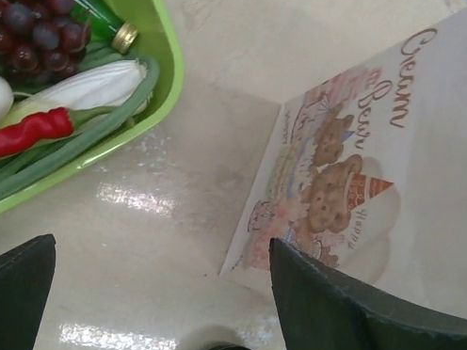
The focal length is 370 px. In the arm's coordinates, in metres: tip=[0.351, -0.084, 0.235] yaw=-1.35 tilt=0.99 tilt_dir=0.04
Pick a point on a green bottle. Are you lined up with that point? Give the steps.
Green bottle: at (109, 27)
Where the gripper would land if lowered vertically: (108, 237)
Error right in the image ≈ -0.009 m
Error up in the image ≈ 0.189 m
Image right, in the arm's axes = (cos(yaw), sin(yaw)) = (cos(-1.35), sin(-1.35)) = (0.219, -0.976)
Image up, in the arm's axes = (-sin(yaw), cos(yaw)) = (0.976, 0.219)
Move = error right * image right + error up * image up = -0.009 * (0.219, -0.976) + 0.189 * (0.976, 0.219) = (0.182, 0.050) m
Goal = tip + move = (0.351, -0.084) + (0.182, 0.050) = (0.533, -0.034) m
Length of the move = sqrt(0.182^2 + 0.050^2) = 0.189 m
Lined up (within 0.02 m)? 0.189 >= 0.02, so no
